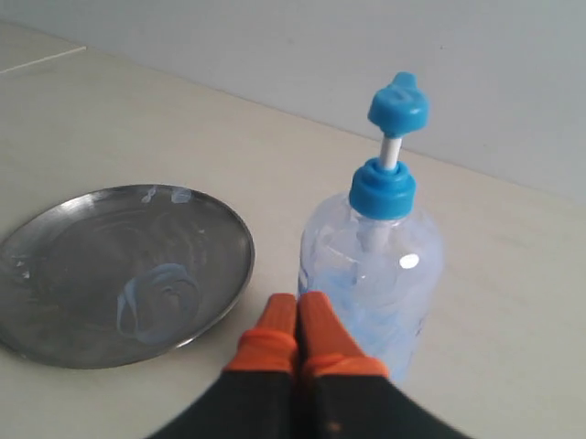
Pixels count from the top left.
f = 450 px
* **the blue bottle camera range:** 10.0 inches
